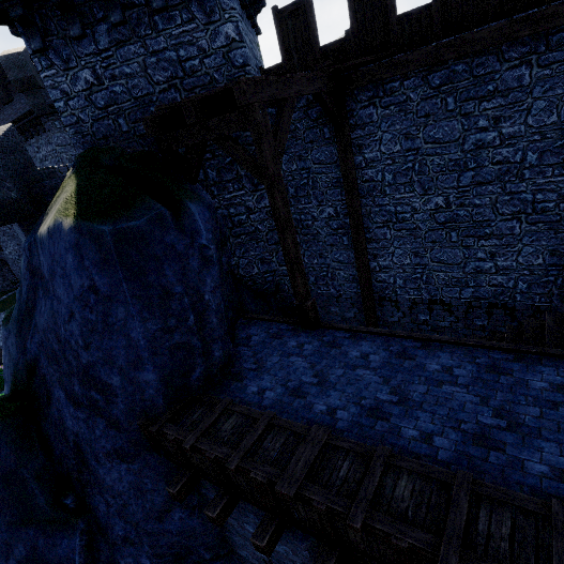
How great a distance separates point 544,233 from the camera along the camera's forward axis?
7.55m

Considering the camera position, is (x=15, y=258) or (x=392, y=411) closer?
(x=392, y=411)

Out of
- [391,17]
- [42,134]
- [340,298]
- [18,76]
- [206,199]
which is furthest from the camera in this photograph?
[42,134]

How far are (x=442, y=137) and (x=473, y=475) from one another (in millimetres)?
6904

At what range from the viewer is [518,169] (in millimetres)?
7309

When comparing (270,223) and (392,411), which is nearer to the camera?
(392,411)

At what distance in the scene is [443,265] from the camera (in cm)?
910

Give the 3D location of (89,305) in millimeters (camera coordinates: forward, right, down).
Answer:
(6777, -3753, 479)

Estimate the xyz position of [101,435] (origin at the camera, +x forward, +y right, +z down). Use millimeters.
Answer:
(7044, -3752, 3196)

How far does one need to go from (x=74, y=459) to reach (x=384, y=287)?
914cm

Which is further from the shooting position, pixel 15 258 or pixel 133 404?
pixel 15 258

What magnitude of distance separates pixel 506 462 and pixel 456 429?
698 millimetres

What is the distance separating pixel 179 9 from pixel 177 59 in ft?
3.03

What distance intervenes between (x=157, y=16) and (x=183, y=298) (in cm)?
633

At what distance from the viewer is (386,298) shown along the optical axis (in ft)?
34.5

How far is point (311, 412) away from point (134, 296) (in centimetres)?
393

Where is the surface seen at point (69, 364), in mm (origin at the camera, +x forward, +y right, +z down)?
(7311, -4517, 1770)

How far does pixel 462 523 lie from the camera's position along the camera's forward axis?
351 centimetres

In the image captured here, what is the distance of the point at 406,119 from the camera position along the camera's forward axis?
8065 mm

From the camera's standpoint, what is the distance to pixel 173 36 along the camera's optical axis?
8126mm

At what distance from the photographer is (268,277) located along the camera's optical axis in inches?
411

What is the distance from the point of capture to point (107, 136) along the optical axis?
29.8 feet

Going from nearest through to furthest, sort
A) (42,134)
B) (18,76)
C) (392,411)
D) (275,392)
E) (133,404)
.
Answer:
(392,411) → (275,392) → (133,404) → (18,76) → (42,134)
